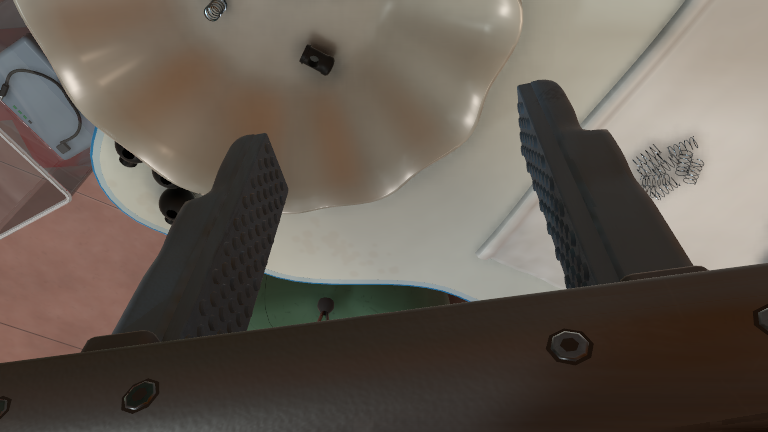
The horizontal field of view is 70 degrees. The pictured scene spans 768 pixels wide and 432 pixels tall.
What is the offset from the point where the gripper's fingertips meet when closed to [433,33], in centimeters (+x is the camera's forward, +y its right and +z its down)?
(6.3, 1.6, -5.1)

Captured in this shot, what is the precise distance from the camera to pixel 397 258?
1.027ft

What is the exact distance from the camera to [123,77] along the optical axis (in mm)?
224

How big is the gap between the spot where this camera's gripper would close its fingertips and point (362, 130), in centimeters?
9.2

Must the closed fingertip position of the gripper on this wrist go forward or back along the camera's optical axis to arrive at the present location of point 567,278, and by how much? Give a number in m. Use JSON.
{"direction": "back", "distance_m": 0.046}

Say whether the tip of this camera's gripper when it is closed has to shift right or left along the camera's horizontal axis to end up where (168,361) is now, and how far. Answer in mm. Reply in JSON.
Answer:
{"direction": "left", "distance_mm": 30}

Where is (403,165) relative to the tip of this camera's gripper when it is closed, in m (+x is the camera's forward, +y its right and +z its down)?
(0.083, 0.005, -0.001)

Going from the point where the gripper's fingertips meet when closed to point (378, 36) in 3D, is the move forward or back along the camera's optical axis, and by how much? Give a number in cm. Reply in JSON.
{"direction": "forward", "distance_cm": 7.8}

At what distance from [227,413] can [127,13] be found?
0.201 m

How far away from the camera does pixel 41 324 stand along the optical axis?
130.0 centimetres

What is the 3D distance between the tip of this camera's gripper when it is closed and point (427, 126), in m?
0.082

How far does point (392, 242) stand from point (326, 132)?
0.087 metres

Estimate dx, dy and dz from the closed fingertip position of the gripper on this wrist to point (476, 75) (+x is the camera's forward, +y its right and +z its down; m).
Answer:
(0.057, 0.032, -0.033)

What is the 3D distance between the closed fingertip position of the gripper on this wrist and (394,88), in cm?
8.7

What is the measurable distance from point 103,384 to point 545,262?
0.272 m

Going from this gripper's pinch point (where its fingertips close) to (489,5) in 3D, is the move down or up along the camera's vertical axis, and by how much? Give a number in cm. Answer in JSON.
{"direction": "up", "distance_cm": 5.5}

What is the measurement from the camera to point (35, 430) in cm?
6.5

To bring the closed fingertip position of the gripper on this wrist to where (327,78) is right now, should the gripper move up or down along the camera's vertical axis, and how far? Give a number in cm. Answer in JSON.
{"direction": "up", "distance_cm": 4.0}

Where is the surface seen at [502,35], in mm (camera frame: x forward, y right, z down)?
(202, 44, -67)

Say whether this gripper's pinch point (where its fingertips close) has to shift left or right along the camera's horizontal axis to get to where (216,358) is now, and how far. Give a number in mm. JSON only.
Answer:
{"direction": "left", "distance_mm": 24}
